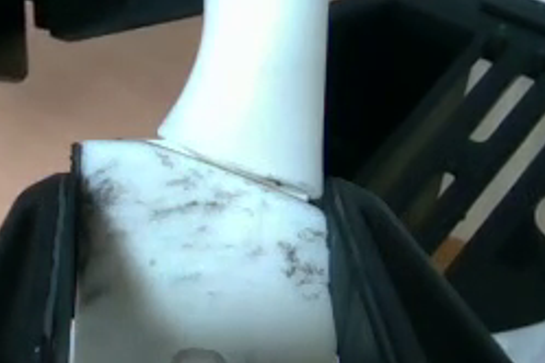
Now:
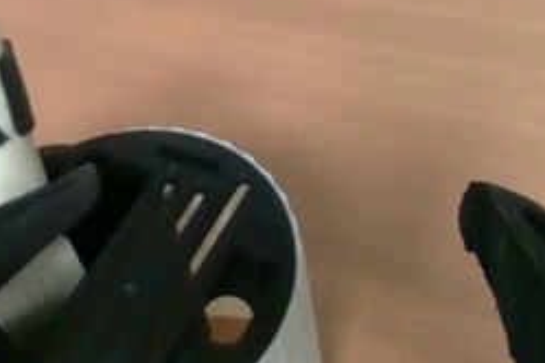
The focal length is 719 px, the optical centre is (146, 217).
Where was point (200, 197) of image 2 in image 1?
[528, 80]
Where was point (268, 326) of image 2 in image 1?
out of view
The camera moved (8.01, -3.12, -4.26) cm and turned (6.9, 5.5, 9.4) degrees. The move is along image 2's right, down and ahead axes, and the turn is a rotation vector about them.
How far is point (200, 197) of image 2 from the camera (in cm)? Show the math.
Match in image 1: (528, 80)
Lens distortion: small
With the camera's turn undone = (528, 80) rotated by (-6.9, -5.5, -9.4) degrees = (419, 121)
Parallax in x = 419 - 200 = 219 px
Pixels from centre = 419 - 146 = 273 px
Depth = (focal length * move right - pixels from centre * move ahead) / parallax = (719 * 8.01 - 273 * (-4.26)) / 219 = (5759.19 - (-1162.98)) / 219 = 6922.17 / 219 = 31.6 cm
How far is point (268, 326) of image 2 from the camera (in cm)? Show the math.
Match in image 1: out of view, so can't triangulate
Depth ~ 27.7 cm
